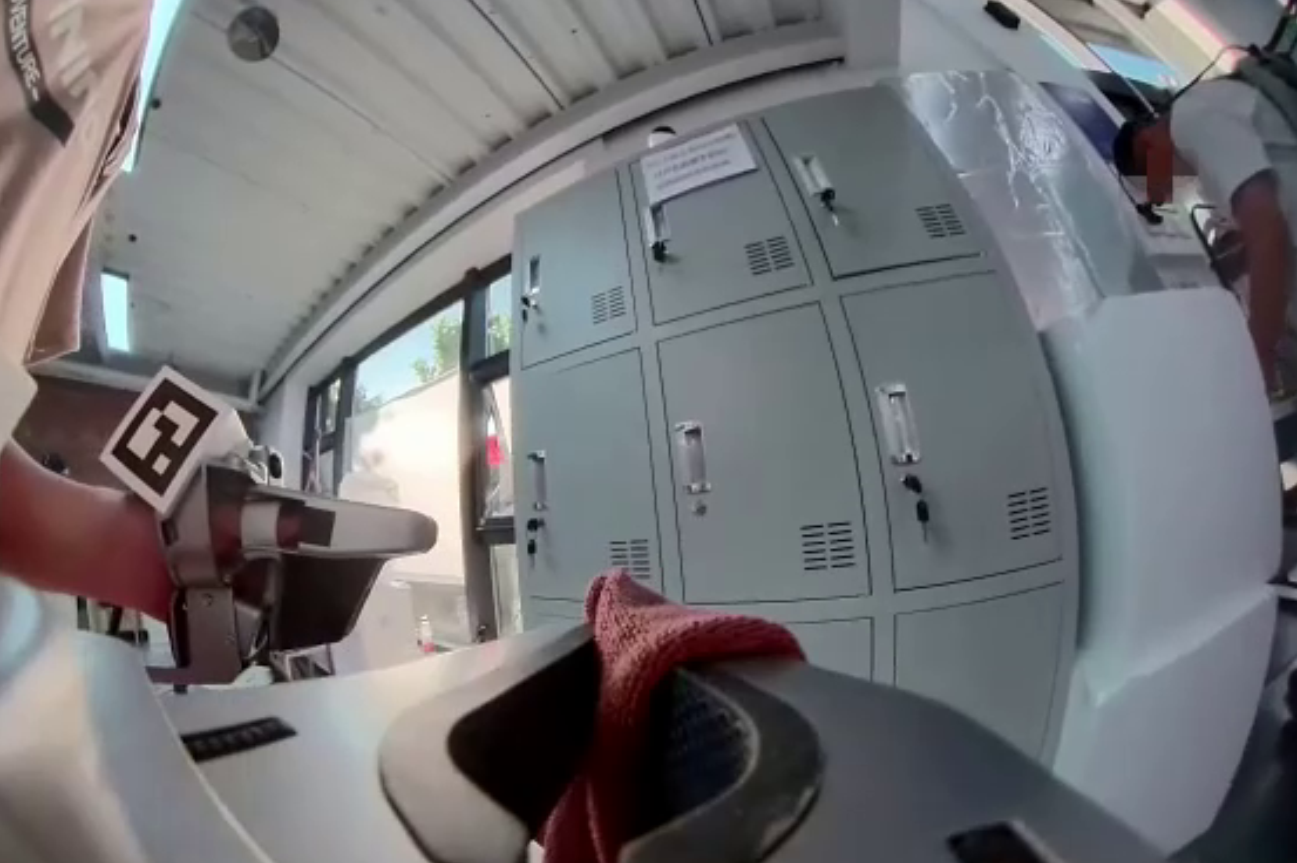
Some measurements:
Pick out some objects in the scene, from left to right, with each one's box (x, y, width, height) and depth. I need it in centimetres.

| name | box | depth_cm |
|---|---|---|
| gray metal locker | [514, 171, 122, 197] | 68.7 |
| gray metal locker | [514, 349, 150, 251] | 60.4 |
| gray metal locker | [631, 124, 181, 200] | 53.9 |
| gray metal locker | [659, 305, 211, 300] | 47.4 |
| gray metal locker | [786, 619, 86, 61] | 39.9 |

